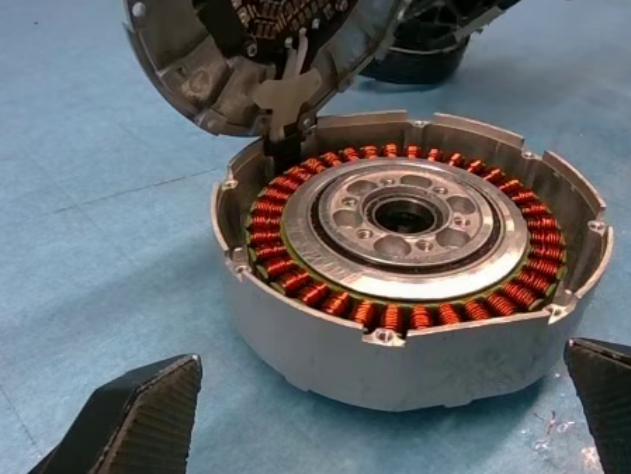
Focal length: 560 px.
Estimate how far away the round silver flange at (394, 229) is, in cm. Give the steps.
Physical size ≈ 5.9 cm
Endpoints: (284, 229), (526, 229)
Apparent size = 526 - 284 = 242 px
Depth = focal length * physical size / apparent size = 560 * 5.9 / 242 = 13.7 cm
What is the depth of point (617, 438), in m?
0.088
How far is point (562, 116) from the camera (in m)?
0.233
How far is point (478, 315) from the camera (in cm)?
11.7
